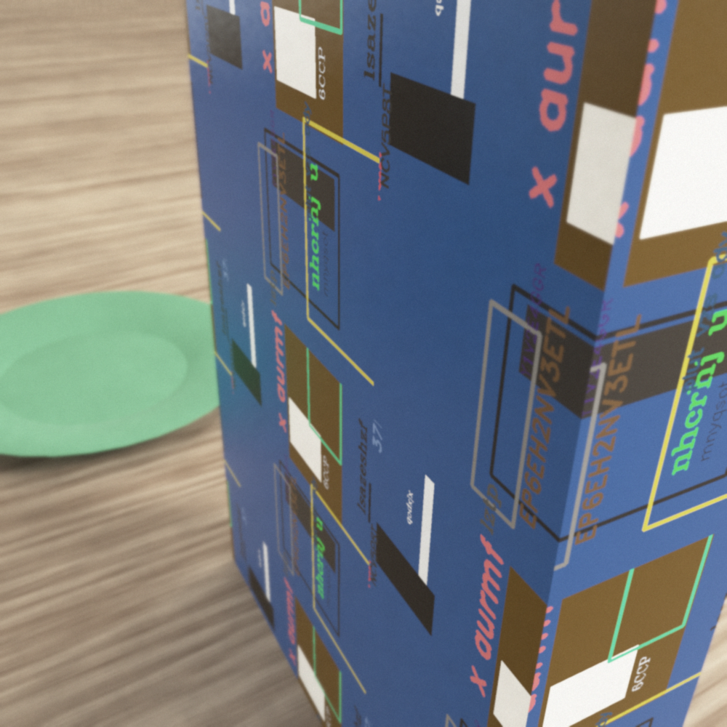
1. depth from camera for the plate near (103, 371)
Answer in centimetres.
50.1
2. Checking: how far is the spot at pixel (550, 14) from my camera right now? Answer in centimetres.
10.9
3. Which of the spot at pixel (580, 708) or the spot at pixel (168, 245) is the shorter distance from the camera?
spot at pixel (580, 708)
